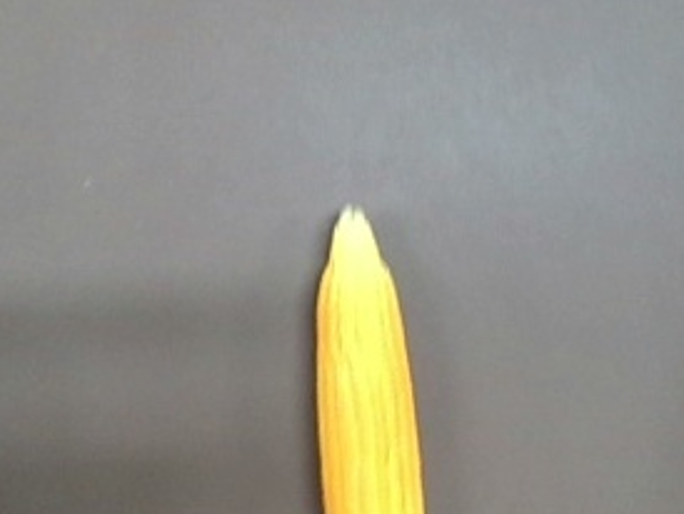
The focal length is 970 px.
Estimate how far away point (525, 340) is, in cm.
50.5
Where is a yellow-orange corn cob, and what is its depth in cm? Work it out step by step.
Position in the image: (363, 370)
Edge pixels: (317, 416), (411, 409)
Size in pixels = sqrt((411 - 317)^2 + (416 - 409)^2) = 94 px
Real size ≈ 4.7 cm
Distance = focal length * real size / size in pixels = 970 * 4.7 / 94 = 48.5 cm
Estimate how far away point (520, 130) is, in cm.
48.8
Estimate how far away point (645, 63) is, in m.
0.483
